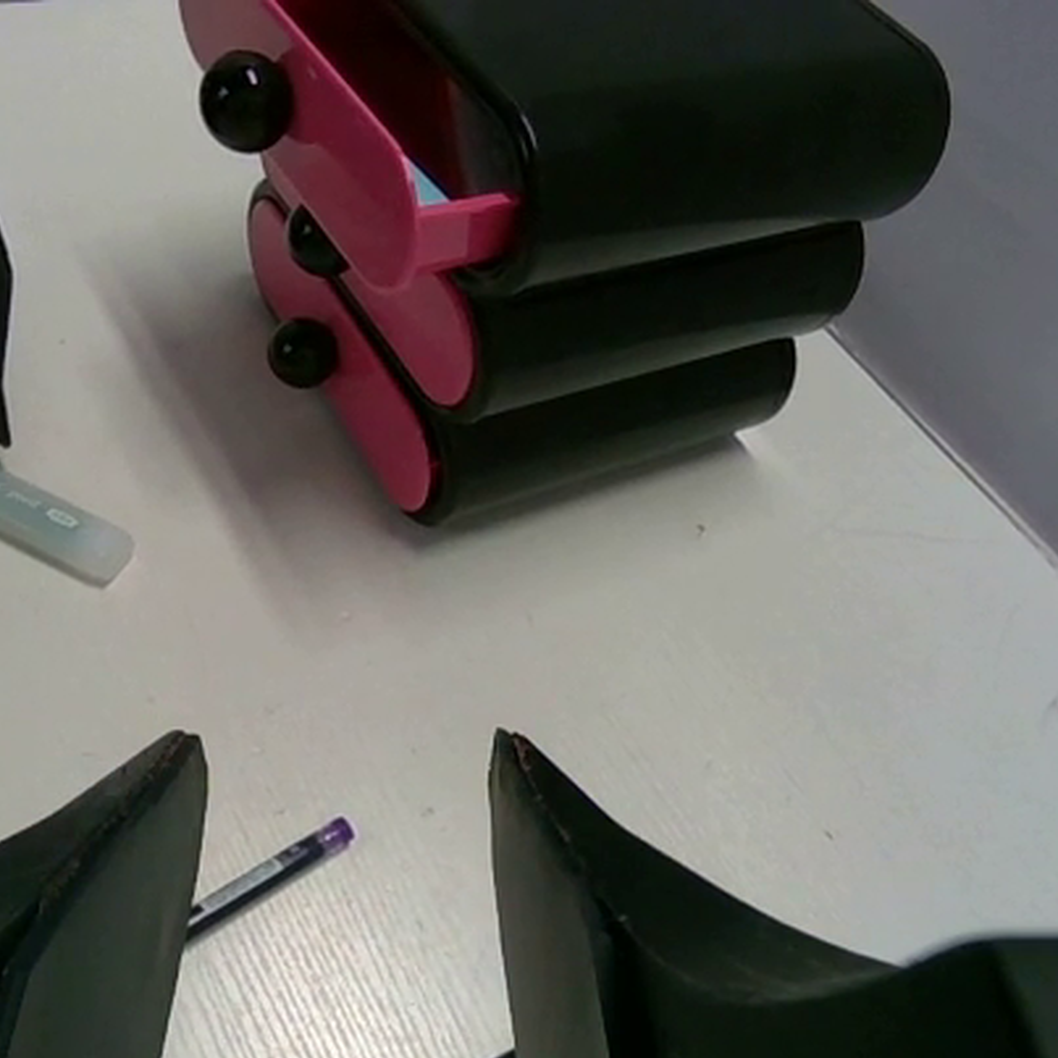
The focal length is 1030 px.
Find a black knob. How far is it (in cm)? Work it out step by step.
Location: (245, 90)
Edges: (200, 101), (292, 101)
Size in the image = 292 − 200 = 92 px
Real size ≈ 3.0 cm
Distance = focal length × real size / size in the image = 1030 × 3.0 / 92 = 33.6 cm
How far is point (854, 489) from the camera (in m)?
0.515
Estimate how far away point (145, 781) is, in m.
0.121
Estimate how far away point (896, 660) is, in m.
0.457
